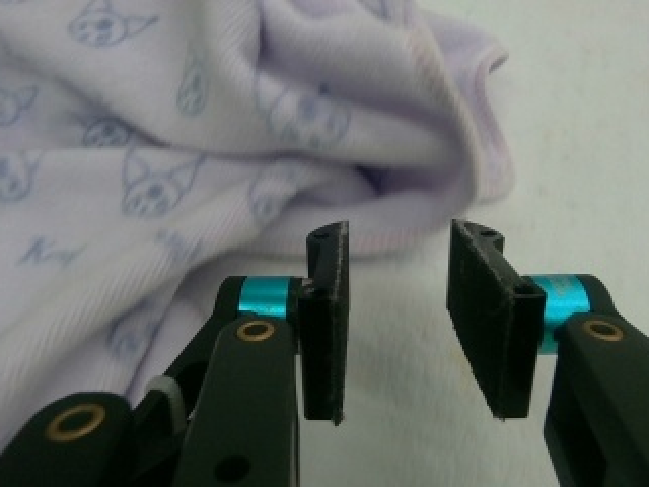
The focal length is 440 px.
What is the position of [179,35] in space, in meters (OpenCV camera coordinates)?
(-0.045, -0.065, 0.140)

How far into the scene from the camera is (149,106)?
13.3cm

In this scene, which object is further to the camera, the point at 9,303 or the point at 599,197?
the point at 599,197

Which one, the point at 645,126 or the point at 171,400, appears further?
the point at 645,126

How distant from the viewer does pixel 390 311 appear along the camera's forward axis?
13.9cm

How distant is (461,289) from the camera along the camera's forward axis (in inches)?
3.72

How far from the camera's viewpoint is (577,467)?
0.06m

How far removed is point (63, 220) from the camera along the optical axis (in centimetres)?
12.5

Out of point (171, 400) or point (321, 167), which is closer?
point (171, 400)

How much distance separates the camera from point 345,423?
4.81 inches

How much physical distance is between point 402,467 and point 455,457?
0.01 meters

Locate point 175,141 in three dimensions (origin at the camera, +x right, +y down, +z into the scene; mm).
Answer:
(-42, -29, 129)

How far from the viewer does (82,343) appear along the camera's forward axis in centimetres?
9.9

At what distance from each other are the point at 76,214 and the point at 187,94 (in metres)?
0.05

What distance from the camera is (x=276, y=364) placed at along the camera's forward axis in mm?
63

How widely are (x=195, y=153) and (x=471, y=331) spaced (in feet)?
0.29

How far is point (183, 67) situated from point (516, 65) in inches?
5.94
